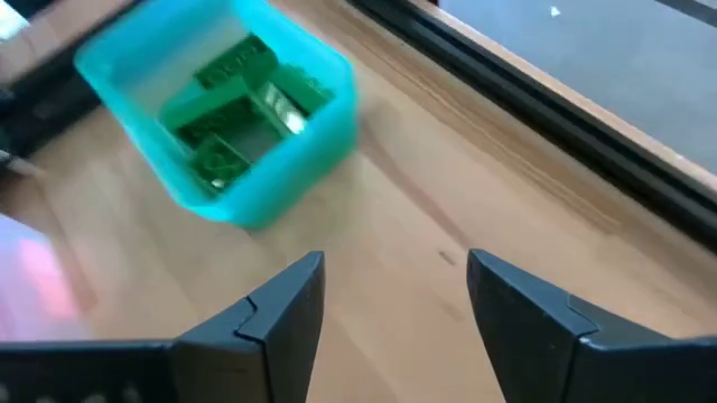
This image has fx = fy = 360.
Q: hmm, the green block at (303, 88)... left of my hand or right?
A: left
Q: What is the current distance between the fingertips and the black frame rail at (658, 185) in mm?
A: 198 millimeters
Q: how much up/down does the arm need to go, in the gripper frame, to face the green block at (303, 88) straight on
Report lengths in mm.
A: up 41 millimeters
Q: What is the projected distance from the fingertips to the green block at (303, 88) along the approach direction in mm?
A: 178 millimeters
